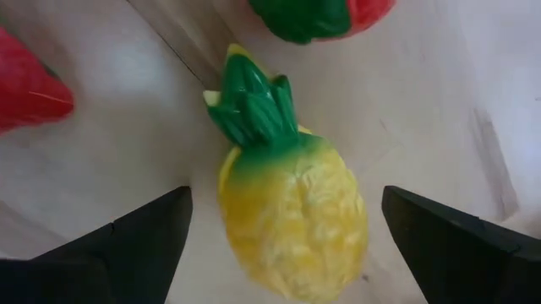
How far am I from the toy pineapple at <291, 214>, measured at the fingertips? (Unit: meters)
approx. 0.036 meters

